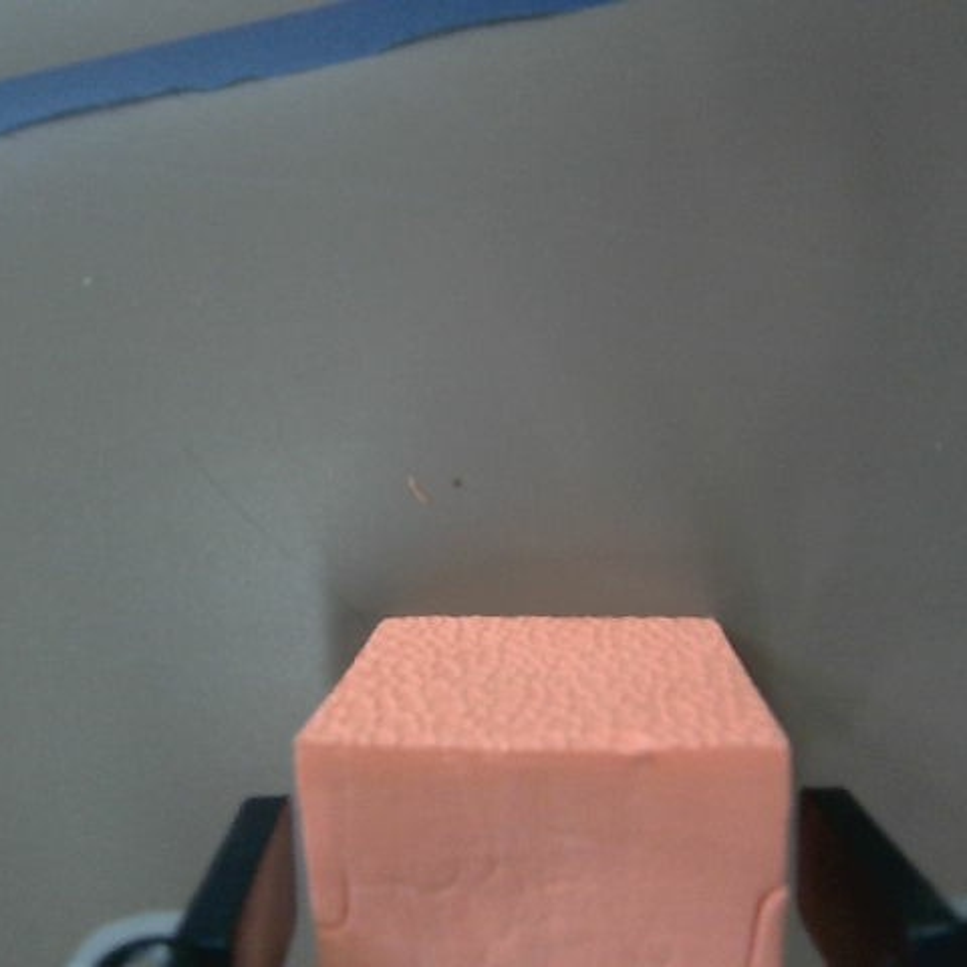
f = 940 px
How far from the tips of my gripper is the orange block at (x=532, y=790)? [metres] 0.052m.
